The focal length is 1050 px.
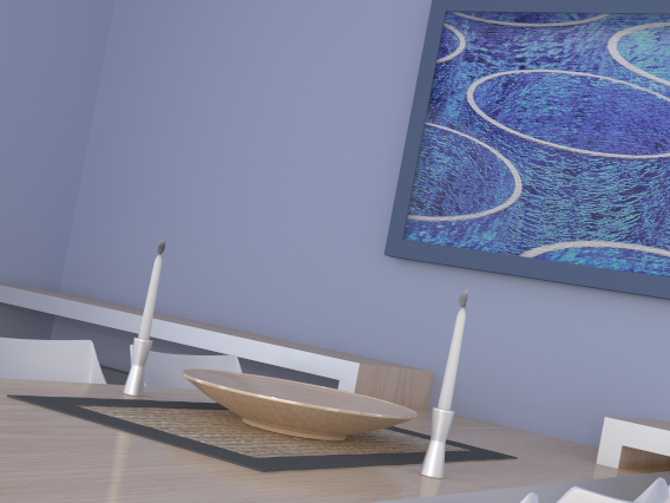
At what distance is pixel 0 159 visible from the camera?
4179 mm

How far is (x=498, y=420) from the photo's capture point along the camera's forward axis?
329 cm

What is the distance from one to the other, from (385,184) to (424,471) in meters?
1.90

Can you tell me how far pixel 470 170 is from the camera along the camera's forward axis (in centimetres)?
340

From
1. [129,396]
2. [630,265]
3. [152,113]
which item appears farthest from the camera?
[152,113]

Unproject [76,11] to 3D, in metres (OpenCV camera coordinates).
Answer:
(-1.04, -0.97, 4.39)

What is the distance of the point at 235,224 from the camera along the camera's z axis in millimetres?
4012

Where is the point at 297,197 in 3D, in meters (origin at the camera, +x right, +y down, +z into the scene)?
(-0.13, -0.19, 3.87)

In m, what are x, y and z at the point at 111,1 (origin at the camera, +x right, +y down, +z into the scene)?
(-0.93, -1.04, 4.54)

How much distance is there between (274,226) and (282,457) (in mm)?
2197

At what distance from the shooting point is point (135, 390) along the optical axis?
2294 mm

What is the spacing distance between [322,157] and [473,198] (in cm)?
69

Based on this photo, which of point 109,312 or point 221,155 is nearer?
point 109,312

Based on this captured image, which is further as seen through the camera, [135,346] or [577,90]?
[577,90]

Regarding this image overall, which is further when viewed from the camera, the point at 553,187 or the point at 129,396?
the point at 553,187

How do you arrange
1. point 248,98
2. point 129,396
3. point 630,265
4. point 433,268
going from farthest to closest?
point 248,98 > point 433,268 > point 630,265 > point 129,396

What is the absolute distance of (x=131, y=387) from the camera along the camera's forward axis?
229 cm

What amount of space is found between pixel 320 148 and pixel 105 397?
72.6 inches

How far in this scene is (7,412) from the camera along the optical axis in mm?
1745

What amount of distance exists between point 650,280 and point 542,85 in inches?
28.7

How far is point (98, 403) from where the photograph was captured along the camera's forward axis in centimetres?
204

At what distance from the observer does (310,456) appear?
1.83m

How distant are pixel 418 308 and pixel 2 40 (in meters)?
1.93
